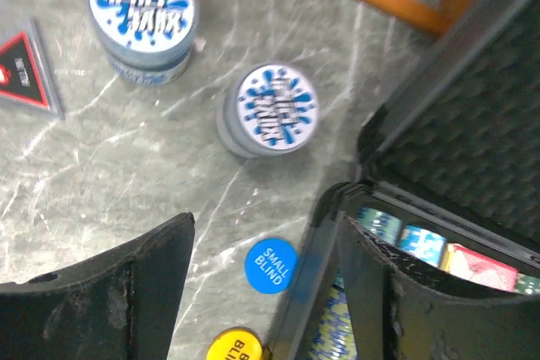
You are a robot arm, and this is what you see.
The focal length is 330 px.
How far laterally do the gripper fingers have to travel to be aligned with the triangular token @ (x=10, y=75)? Answer: Left 0.180 m
Estimate how much forward motion is left before the fingertips come level with the triangular token @ (x=10, y=75). Answer: 0.114 m
Where does the yellow BIG BLIND button @ (x=237, y=345) sit, left or right, with respect to the gripper? Answer: Left
